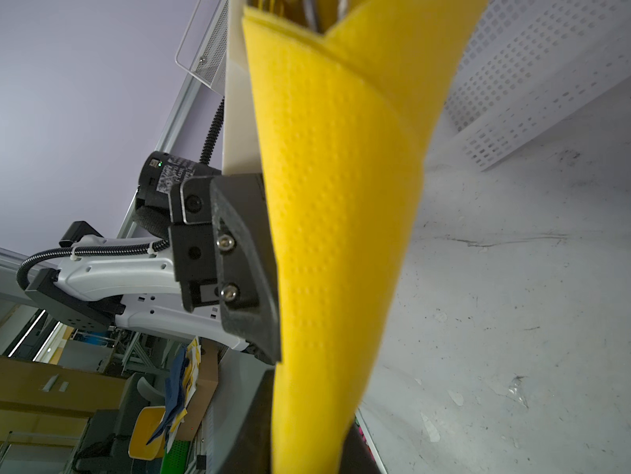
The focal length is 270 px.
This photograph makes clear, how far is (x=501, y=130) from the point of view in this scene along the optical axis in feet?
1.046

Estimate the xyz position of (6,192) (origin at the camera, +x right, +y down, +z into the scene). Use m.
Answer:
(-0.648, -0.087, 0.501)

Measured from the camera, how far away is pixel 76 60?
45.3cm

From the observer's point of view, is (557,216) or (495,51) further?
(495,51)

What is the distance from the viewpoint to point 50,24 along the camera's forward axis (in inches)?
16.58

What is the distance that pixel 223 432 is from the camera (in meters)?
0.667

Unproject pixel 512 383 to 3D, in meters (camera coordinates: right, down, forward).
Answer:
(0.192, 0.133, 0.281)

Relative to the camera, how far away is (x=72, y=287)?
0.293 m

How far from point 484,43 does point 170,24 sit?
21.91 inches

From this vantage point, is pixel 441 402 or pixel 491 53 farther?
pixel 491 53

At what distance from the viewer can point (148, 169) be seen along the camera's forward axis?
7.27 inches

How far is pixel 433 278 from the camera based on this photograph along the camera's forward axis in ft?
1.271

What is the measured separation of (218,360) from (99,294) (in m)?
0.630

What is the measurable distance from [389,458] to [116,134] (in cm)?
70.7

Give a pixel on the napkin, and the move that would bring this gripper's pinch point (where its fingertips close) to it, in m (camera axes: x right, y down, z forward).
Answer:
(338, 205), offset (0.013, -0.053, -0.045)

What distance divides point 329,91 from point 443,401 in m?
0.366

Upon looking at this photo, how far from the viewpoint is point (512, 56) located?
0.415 metres

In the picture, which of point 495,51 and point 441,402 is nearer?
point 441,402
